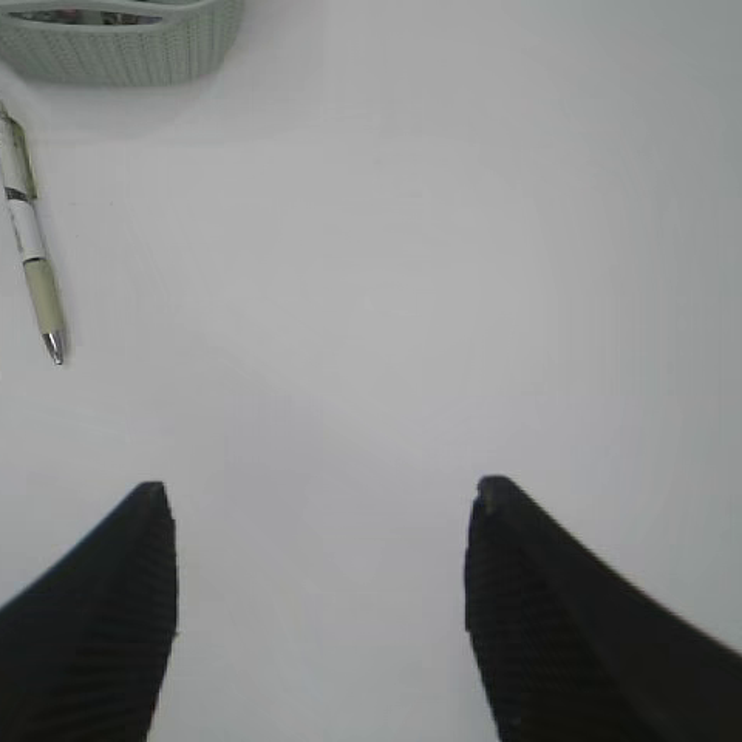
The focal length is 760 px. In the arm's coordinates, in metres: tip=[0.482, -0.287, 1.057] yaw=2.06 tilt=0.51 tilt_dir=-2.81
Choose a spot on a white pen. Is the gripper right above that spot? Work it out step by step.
White pen: pixel (5, 130)
Going straight down, the gripper lands at: (262, 431)
Error right in the picture ~ -0.134 m
Error up in the picture ~ 0.160 m
Picture right, in the arm's axes = (cos(yaw), sin(yaw)) = (cos(2.06), sin(2.06)) = (-0.470, 0.883)
Picture up, in the arm's axes = (-sin(yaw), cos(yaw)) = (-0.883, -0.470)
Move = error right * picture right + error up * picture up = -0.134 * (-0.470, 0.883) + 0.160 * (-0.883, -0.470) = (-0.078, -0.194) m
Goal = tip + move = (0.482, -0.287) + (-0.078, -0.194) = (0.404, -0.481) m
Distance to move = sqrt((-0.078)**2 + (-0.194)**2) = 0.209 m
Lined up (within 0.02 m)? 0.209 >= 0.02, so no
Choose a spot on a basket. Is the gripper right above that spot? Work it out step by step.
Basket: pixel (184, 39)
Going straight down, the gripper lands at: (262, 431)
Error right in the picture ~ -0.038 m
Error up in the picture ~ 0.188 m
Picture right, in the arm's axes = (cos(yaw), sin(yaw)) = (cos(2.06), sin(2.06)) = (-0.470, 0.883)
Picture up, in the arm's axes = (-sin(yaw), cos(yaw)) = (-0.883, -0.470)
Move = error right * picture right + error up * picture up = -0.038 * (-0.470, 0.883) + 0.188 * (-0.883, -0.470) = (-0.148, -0.122) m
Goal = tip + move = (0.482, -0.287) + (-0.148, -0.122) = (0.334, -0.409) m
Distance to move = sqrt((-0.148)**2 + (-0.122)**2) = 0.192 m
Lined up (within 0.02 m)? 0.192 >= 0.02, so no
